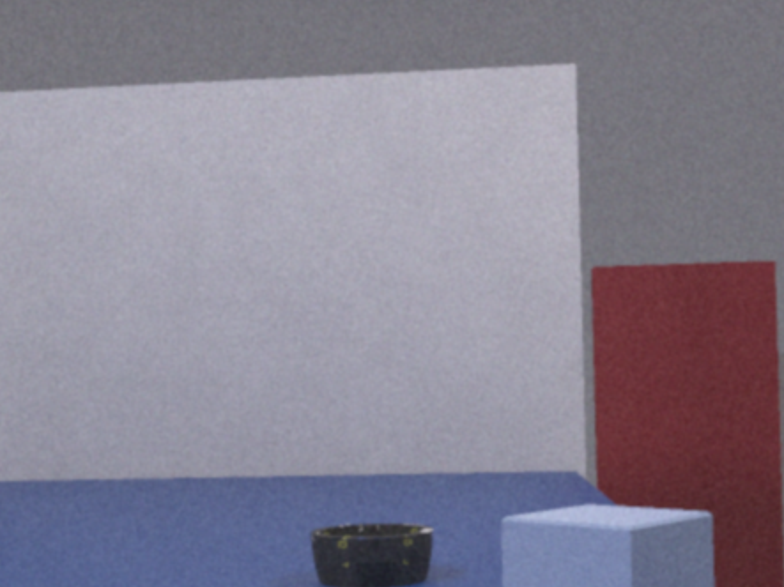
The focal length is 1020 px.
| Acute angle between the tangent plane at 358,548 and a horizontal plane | 86 deg |
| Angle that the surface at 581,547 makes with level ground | 90 deg |
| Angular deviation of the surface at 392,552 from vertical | 5 deg |
